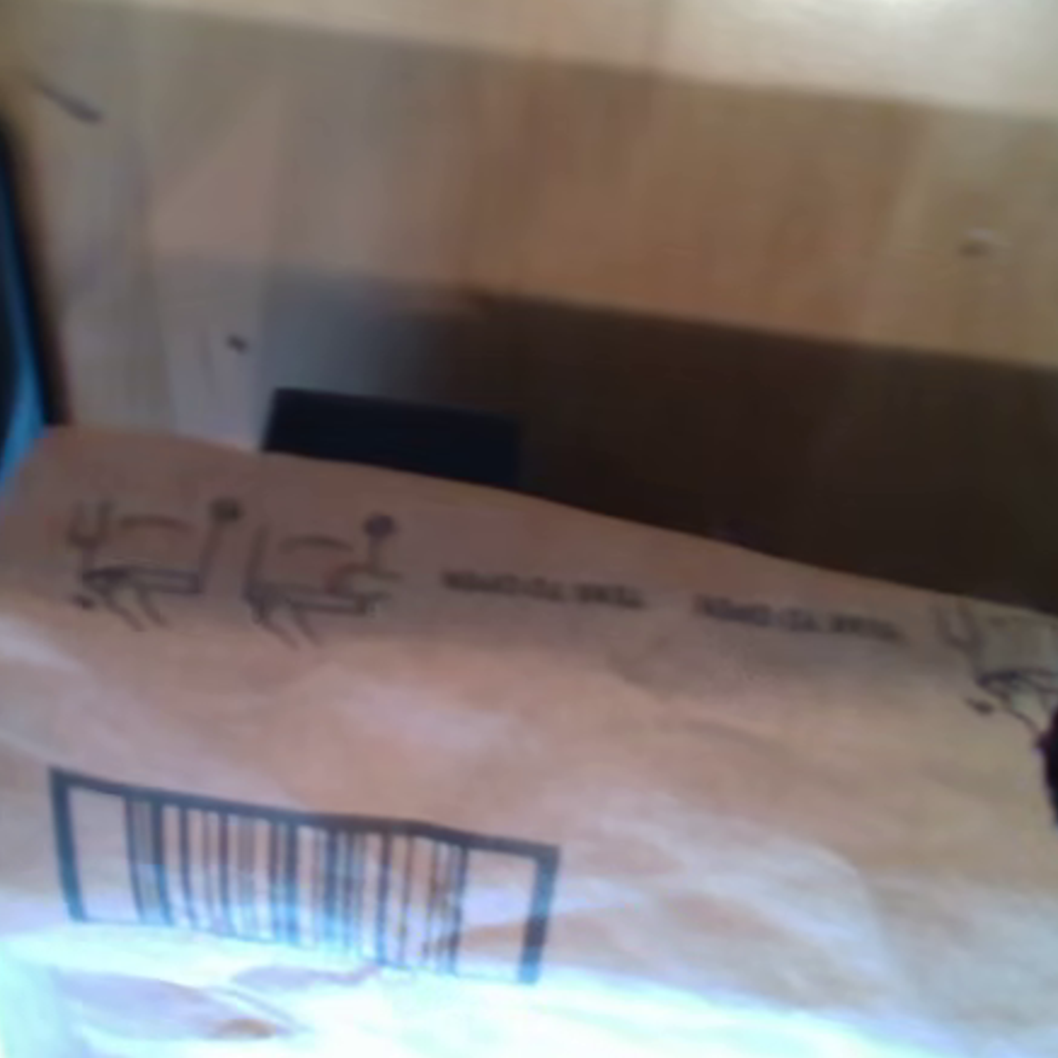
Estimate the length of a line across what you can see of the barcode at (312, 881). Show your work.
True size ≈ 7.4 cm
Edges: (56, 844), (547, 915)
Size in the image = √((547 - 56)² + (915 - 844)²) = 496 px
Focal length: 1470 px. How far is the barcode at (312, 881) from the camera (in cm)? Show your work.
Distance from the camera = focal length × true size / size in the image = 1470 × 7.4 / 496 = 21.9 cm
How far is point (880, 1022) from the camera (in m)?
0.22
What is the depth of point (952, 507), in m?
0.29
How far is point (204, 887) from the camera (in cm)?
22.3
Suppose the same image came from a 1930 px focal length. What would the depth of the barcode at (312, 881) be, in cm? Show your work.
Distance from the camera = focal length × true size / size in the image = 1930 × 7.4 / 496 = 28.8 cm
